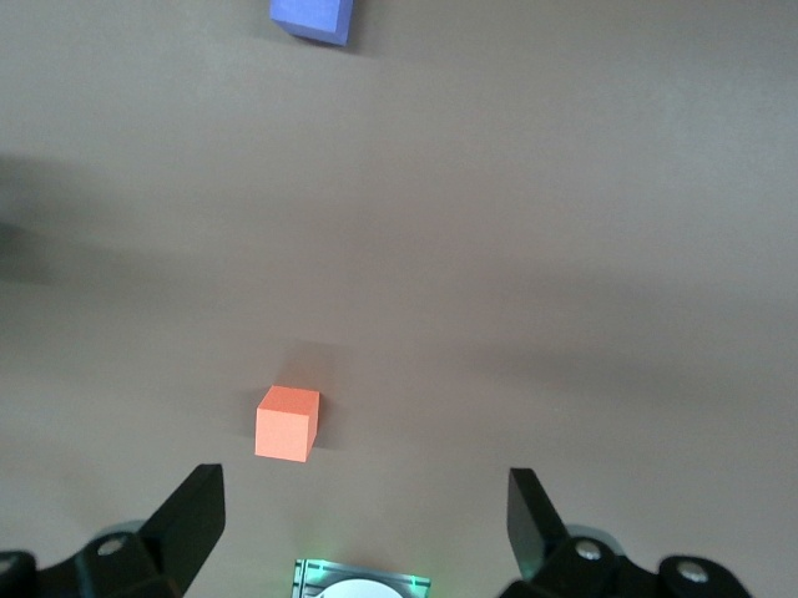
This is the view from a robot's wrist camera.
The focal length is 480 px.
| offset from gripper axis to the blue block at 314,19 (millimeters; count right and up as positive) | [-63, 276] |
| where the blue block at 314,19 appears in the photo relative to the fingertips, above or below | above |
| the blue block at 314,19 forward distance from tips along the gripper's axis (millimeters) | 291 |
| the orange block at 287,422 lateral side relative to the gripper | left |
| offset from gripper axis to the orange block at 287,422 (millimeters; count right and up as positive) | [-116, -124] |
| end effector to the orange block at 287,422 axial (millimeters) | 375 |
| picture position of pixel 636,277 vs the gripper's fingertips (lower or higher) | higher |
